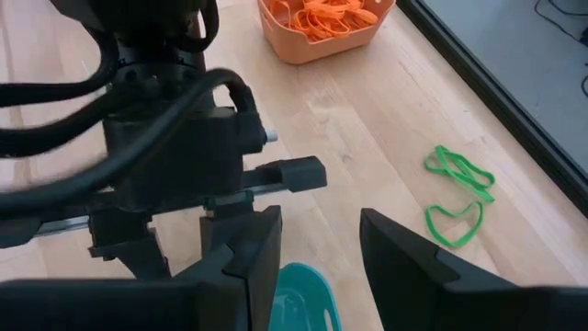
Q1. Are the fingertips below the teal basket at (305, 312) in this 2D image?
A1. no

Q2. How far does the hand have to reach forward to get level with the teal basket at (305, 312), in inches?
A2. approximately 3.3 in

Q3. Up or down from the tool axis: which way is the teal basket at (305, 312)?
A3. down

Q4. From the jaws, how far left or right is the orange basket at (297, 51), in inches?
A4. left by 0.4 in

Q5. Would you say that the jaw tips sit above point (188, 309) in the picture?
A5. yes

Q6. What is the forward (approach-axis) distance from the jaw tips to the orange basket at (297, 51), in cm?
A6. approximately 26.6 cm

